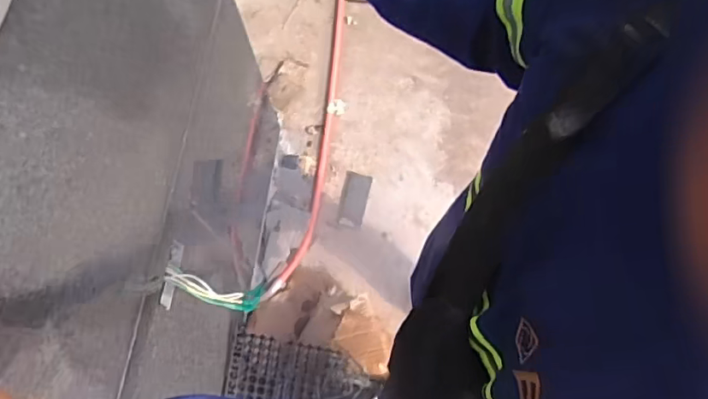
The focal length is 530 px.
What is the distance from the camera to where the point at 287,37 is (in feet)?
5.900

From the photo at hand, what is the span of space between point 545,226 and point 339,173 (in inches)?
52.21

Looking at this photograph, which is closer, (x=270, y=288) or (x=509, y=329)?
(x=509, y=329)

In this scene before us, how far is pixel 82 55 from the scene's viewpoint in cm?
58.9

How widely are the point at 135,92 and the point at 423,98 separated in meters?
1.128

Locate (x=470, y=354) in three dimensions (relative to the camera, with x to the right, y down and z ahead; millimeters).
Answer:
(99, 130, 450)

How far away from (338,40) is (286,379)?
1.116m

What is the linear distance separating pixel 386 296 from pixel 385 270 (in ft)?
0.244

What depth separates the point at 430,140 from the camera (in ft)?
5.401

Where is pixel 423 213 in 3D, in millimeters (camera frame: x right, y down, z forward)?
(205, 42, 1569)

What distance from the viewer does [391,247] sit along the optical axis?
1.545 metres

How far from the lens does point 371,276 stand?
1526mm

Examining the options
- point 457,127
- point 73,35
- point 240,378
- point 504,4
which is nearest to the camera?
point 504,4

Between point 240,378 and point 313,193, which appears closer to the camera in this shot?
point 240,378

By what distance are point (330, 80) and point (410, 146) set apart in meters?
0.353

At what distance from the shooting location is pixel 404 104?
170.0 cm

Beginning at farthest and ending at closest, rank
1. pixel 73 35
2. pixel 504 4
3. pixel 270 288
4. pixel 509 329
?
pixel 270 288 → pixel 73 35 → pixel 504 4 → pixel 509 329

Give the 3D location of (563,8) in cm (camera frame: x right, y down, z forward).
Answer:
(13.4, -12.2, 34.2)

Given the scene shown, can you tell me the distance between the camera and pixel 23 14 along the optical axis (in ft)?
1.607

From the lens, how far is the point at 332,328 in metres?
1.319

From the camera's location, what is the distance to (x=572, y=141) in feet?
0.902

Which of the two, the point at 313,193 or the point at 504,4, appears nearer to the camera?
the point at 504,4

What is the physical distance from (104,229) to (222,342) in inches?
23.11
